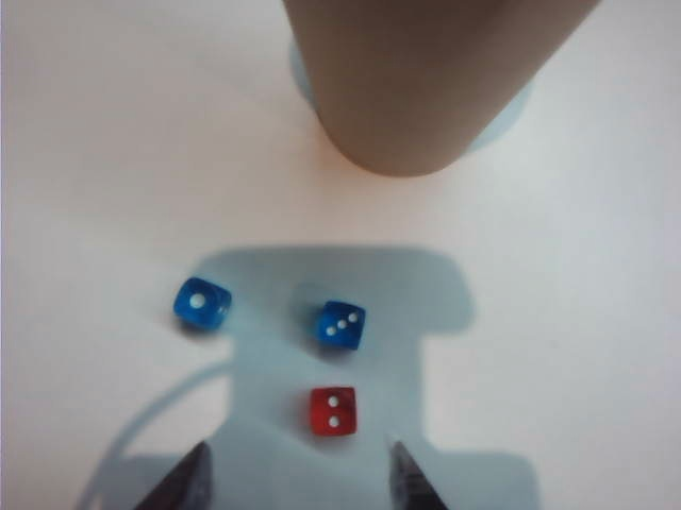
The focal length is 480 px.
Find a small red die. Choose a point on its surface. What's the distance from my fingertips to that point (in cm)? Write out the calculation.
Where the fingertips would meet: pixel (301, 441), depth ≈ 9.6 cm
Small red die: pixel (332, 404), depth ≈ 12.6 cm
Ahead = object depth - fingertip depth = 12.6 - 9.6 = 3.0 cm
Right of the fingertips ≈ 0.5 cm
Down from the fingertips ≈ 0.2 cm
Distance = √(ahead² + right² + down²) = √(3.0² + 0.5² + 0.2²) = 3.0 cm
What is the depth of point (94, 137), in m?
0.154
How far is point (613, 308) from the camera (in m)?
0.144
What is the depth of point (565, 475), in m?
0.133
